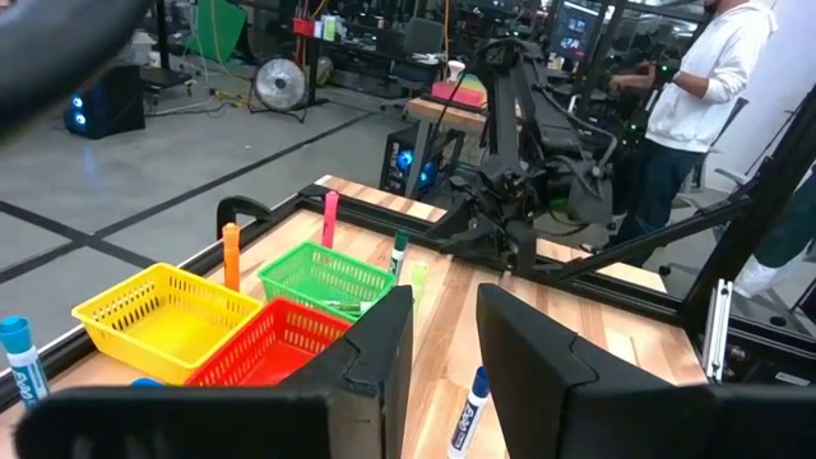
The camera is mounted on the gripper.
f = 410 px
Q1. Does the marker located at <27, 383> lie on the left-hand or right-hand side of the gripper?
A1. Easy: left.

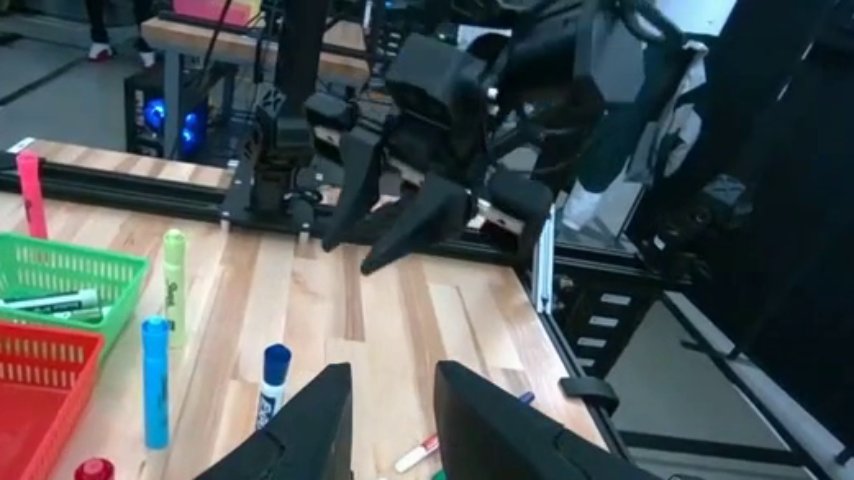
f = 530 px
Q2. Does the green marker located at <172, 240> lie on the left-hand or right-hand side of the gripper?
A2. Easy: left.

